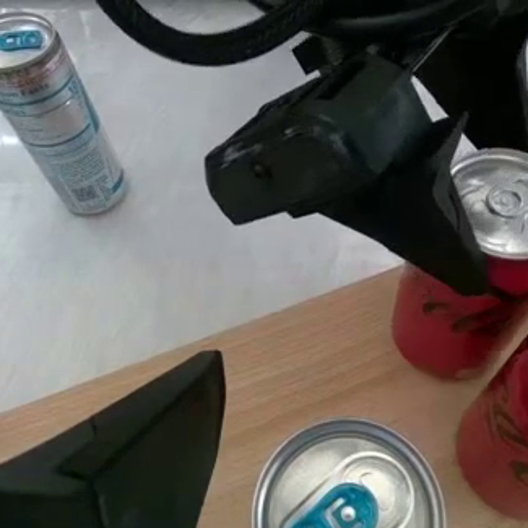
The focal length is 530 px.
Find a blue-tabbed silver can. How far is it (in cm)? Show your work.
Location: (15, 54)
Opposite edges: (17, 134), (85, 89)
Apparent size = sqrt((85 - 17)^2 + (134 - 89)^2) = 82 px
Physical size: about 5.1 cm
Distance from the camera = focal length * physical size / apparent size = 530 * 5.1 / 82 = 33.0 cm
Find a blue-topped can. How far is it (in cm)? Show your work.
Location: (348, 514)
Opposite edges: (255, 502), (442, 502)
Apparent size = 442 - 255 = 187 px
Physical size: about 5.0 cm
Distance from the camera = focal length * physical size / apparent size = 530 * 5.0 / 187 = 14.2 cm
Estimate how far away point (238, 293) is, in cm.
37.7
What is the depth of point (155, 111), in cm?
46.7
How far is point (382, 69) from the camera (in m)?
0.128
